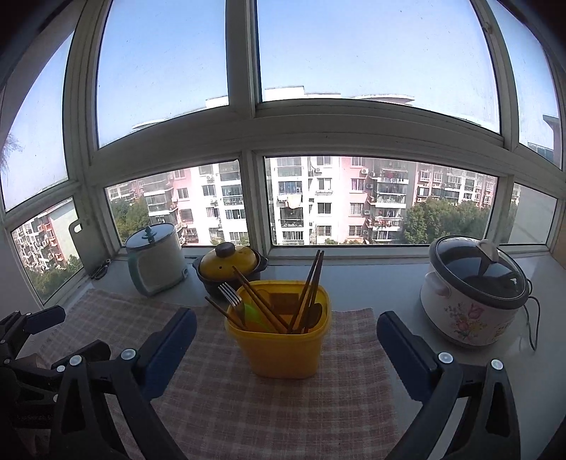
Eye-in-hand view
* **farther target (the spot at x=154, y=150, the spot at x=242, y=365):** spot at x=154, y=150
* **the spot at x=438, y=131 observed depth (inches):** 15.9
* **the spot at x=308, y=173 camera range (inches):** 22.7
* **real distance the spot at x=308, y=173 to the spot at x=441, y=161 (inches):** 15.8
